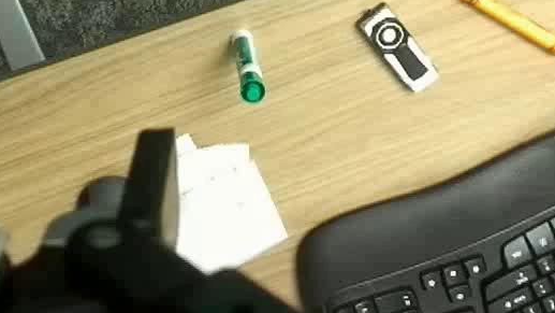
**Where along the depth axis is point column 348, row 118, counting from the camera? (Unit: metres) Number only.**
0.708

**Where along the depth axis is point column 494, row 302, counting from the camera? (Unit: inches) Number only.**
29.8

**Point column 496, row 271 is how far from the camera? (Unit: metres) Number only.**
0.748

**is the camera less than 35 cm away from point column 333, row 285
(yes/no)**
no

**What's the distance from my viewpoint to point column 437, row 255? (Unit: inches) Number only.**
29.3

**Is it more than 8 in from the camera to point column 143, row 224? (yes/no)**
no

